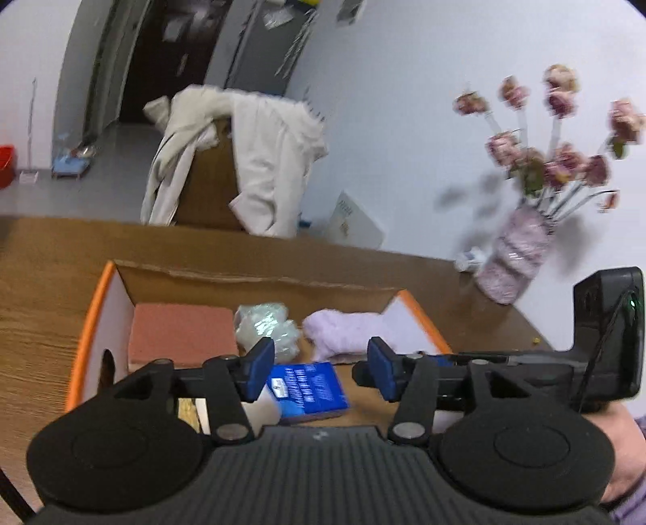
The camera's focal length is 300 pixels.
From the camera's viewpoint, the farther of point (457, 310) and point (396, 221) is point (396, 221).
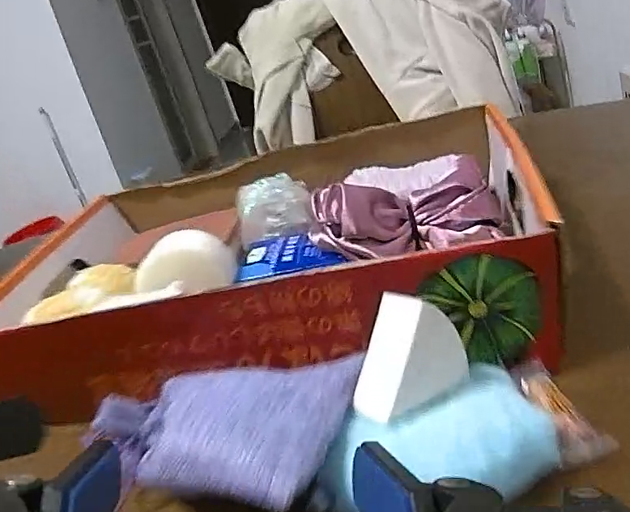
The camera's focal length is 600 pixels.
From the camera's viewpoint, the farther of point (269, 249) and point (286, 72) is point (286, 72).
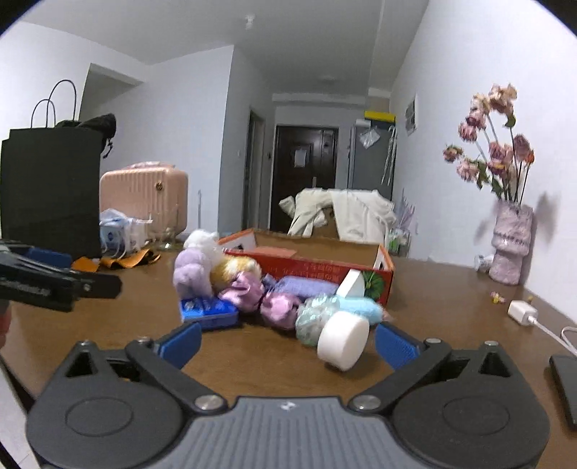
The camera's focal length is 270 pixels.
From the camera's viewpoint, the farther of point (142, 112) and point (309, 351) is point (142, 112).
